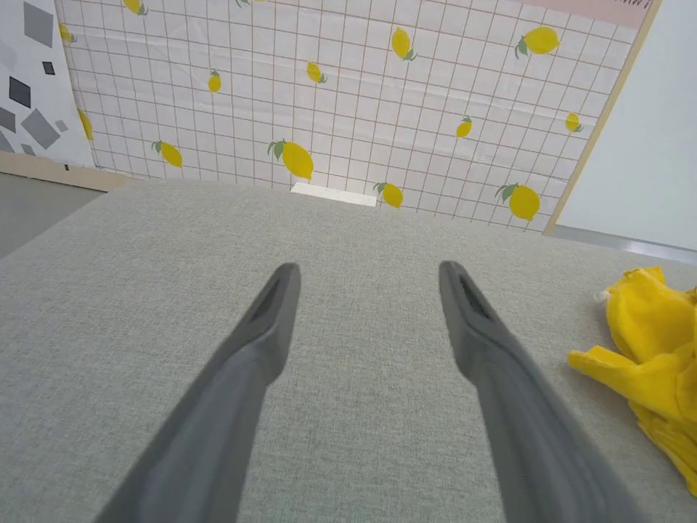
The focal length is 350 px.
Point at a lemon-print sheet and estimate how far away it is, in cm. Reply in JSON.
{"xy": [416, 102], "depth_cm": 78.6}
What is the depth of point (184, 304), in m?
0.239
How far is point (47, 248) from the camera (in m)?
0.286
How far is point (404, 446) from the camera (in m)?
0.177
